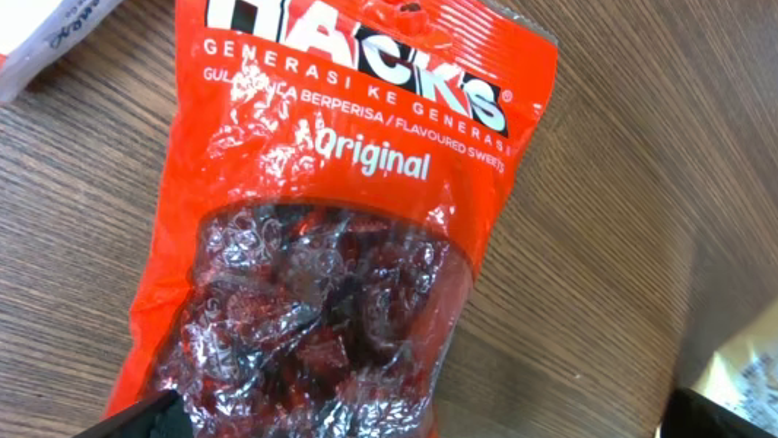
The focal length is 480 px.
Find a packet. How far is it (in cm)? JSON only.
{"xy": [365, 88], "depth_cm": 11.4}
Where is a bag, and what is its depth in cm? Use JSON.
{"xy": [25, 21], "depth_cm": 8.6}
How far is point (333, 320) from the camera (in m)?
0.123
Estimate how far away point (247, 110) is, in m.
0.106
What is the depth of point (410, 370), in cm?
13.5
